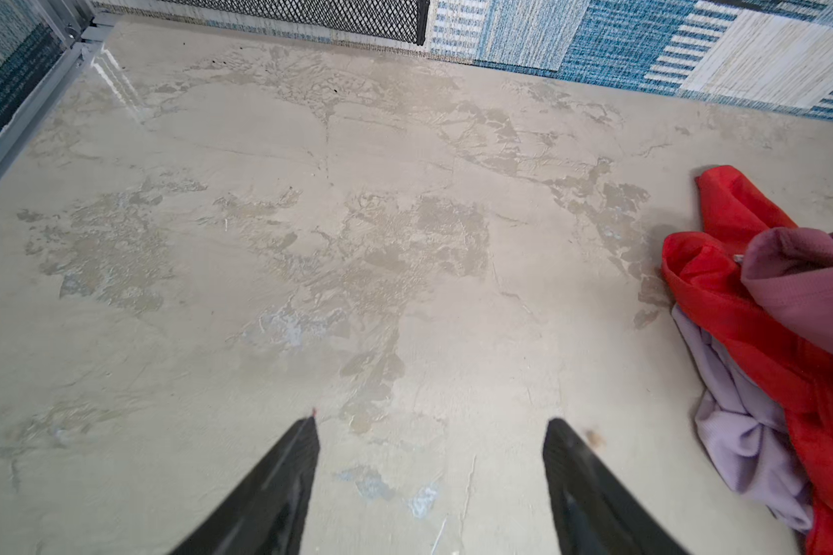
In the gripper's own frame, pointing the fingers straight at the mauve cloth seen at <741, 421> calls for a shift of 25.9 centimetres right and 15.5 centimetres down.
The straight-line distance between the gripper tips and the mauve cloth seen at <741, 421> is 32.5 centimetres.
